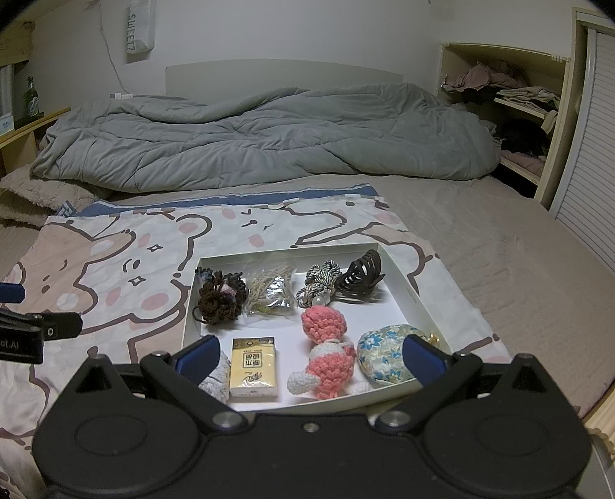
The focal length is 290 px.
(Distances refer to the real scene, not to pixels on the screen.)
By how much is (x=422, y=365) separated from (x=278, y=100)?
3.967 feet

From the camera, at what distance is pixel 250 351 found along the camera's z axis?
13.07 inches

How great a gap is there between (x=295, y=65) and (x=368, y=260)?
44.58 inches

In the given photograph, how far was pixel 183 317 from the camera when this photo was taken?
0.403 meters

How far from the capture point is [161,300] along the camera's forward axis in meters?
0.428

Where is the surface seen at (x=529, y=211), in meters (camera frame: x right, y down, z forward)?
(0.759, -0.194, 0.783)

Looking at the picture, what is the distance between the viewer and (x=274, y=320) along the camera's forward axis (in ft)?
1.342

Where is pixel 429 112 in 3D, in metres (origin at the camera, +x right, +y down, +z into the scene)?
(0.516, -0.686, 1.060)

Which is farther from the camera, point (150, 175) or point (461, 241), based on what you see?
point (150, 175)

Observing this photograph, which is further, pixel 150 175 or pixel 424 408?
pixel 150 175

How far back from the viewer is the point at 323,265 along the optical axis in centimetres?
46.8

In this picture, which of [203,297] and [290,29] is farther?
[290,29]

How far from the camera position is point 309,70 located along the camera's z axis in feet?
3.628

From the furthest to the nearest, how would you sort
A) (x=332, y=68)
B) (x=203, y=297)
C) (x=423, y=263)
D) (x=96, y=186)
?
(x=332, y=68) → (x=96, y=186) → (x=423, y=263) → (x=203, y=297)

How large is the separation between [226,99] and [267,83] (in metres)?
0.201

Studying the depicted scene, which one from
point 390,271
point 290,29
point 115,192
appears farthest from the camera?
point 290,29

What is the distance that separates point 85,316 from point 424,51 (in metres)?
1.756

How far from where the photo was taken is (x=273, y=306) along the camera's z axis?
1.346 ft

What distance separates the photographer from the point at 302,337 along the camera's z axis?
1.272 feet

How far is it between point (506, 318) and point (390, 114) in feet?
3.222

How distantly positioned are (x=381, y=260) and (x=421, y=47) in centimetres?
138.2

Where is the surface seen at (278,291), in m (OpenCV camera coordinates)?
(-0.051, 0.036, 0.412)

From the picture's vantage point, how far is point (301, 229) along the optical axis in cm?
61.7
